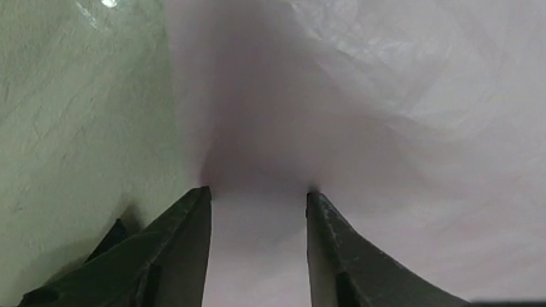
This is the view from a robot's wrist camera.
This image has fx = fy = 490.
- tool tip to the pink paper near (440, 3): 8 centimetres
